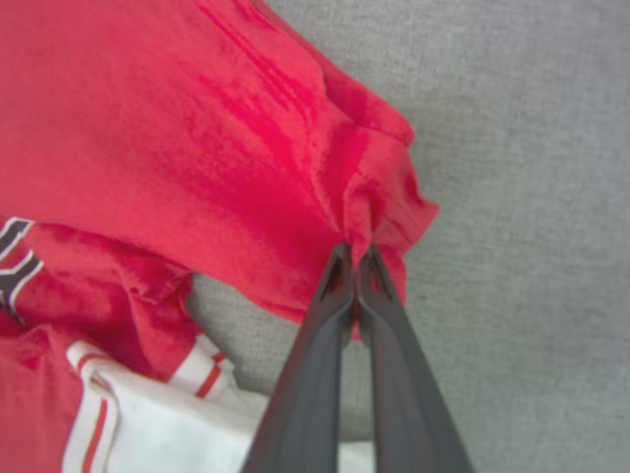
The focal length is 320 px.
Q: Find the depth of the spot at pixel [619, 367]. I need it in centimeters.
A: approximately 11.9 centimeters
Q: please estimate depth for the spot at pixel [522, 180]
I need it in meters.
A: approximately 0.116 meters
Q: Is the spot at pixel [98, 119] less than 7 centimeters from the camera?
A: no
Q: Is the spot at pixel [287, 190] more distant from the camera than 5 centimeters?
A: yes
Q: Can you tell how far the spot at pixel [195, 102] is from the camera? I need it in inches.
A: approximately 5.1 inches
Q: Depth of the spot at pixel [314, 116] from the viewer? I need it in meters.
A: approximately 0.115 meters
